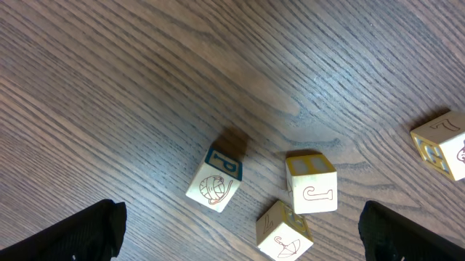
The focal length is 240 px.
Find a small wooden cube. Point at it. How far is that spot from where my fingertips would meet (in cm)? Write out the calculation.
Where the fingertips would meet: at (231, 214), depth ≈ 9.5 cm
Small wooden cube: at (215, 182), depth ≈ 16.2 cm
Ahead = object depth − fingertip depth = 16.2 − 9.5 = 6.7 cm
Right of the fingertips ≈ -1.1 cm
Down from the fingertips ≈ 0.1 cm
Total distance = √(ahead² + right² + down²) = √(6.7² + (-1.1)² + 0.1²) = 6.8 cm
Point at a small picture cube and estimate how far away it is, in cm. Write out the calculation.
Position in the image: (310, 170)
Opposite edges: (309, 155), (314, 213)
Size in pixels = √((314 − 309)² + (213 − 155)²) = 58 px
Physical size ≈ 4.2 cm
Distance from the camera = focal length × physical size / size in pixels = 240 × 4.2 / 58 = 17.4 cm
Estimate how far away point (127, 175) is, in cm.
20.0
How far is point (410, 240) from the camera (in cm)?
6.7
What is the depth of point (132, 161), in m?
0.195
